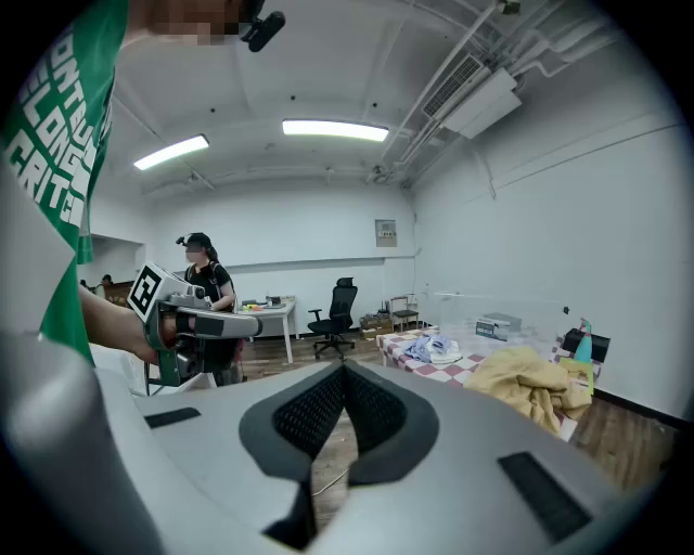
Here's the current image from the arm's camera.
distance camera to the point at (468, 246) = 200 centimeters
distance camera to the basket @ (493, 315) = 55 centimeters
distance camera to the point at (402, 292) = 326 centimeters
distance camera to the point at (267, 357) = 219 centimeters
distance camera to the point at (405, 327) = 298 centimeters
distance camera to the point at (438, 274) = 266 centimeters
